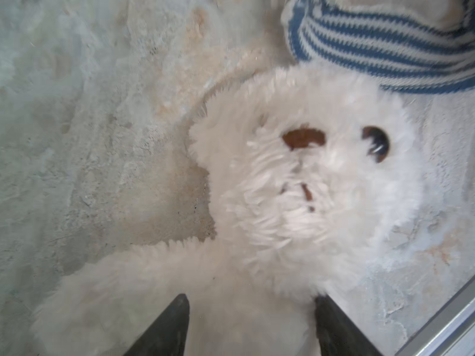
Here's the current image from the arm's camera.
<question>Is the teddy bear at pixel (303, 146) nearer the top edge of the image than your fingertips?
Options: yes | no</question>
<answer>yes</answer>
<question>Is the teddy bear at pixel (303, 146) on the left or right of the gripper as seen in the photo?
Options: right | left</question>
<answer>right</answer>
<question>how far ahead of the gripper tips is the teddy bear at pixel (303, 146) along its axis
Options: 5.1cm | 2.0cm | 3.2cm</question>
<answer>2.0cm</answer>
